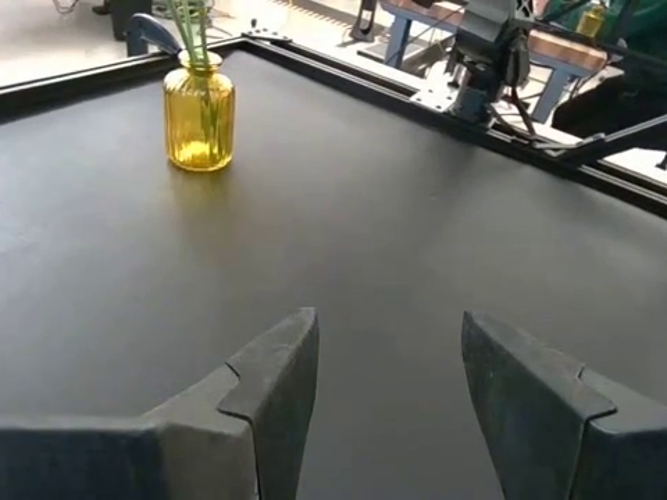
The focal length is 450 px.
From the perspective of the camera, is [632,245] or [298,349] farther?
[632,245]

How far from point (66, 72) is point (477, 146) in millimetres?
502

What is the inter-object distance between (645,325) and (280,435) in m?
0.415

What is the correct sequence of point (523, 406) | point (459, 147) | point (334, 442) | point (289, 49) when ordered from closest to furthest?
point (523, 406) → point (334, 442) → point (459, 147) → point (289, 49)

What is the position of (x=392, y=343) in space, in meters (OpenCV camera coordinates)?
(0.041, 0.065, 0.310)

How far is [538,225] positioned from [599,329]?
144 mm

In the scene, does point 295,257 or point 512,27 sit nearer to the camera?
point 295,257

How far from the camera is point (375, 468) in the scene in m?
0.240

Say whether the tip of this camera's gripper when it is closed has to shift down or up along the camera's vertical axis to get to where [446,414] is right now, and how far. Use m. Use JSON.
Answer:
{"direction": "down", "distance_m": 0.082}

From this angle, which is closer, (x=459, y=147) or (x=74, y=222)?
(x=74, y=222)

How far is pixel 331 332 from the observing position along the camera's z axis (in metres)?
0.308

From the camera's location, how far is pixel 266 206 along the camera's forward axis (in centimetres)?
40.6

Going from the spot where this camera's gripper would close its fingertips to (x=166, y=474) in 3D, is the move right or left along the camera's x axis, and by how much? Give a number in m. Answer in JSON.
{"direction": "left", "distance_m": 0.029}

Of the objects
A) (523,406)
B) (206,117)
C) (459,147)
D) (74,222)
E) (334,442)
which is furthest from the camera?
(459,147)

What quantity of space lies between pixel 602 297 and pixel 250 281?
310mm

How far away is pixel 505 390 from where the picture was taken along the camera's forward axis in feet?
0.259

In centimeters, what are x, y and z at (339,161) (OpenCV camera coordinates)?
(0.7, -9.6, 49.3)

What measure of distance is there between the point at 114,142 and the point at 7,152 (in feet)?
0.277

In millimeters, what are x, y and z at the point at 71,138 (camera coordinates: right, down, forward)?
(-246, -105, 433)

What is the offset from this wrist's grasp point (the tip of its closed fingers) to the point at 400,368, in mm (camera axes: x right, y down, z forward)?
(29, 58, 185)

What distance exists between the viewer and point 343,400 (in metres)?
0.269

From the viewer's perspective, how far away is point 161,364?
0.876 ft

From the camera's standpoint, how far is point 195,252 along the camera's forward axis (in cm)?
34.5

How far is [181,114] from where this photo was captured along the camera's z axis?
392 mm

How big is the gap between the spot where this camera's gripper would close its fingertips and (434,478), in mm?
174

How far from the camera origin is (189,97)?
38.3cm

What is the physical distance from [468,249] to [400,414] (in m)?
0.195
